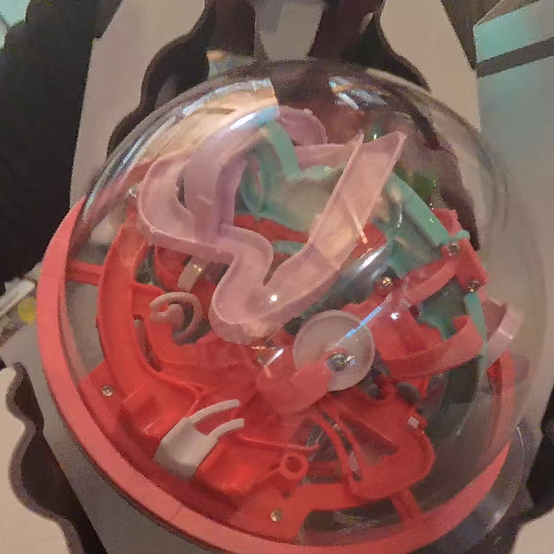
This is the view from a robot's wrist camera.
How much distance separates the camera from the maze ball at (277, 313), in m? The camera is 0.12 metres from the maze ball at (277, 313).
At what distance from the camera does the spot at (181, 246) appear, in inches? The spot at (181, 246) sits about 5 inches away.
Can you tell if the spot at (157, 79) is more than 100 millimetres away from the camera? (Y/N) Y.
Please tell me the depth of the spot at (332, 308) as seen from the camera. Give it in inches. 5 inches.
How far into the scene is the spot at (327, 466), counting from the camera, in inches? It's roughly 5 inches from the lens.
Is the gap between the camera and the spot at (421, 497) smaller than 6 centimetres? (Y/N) N.
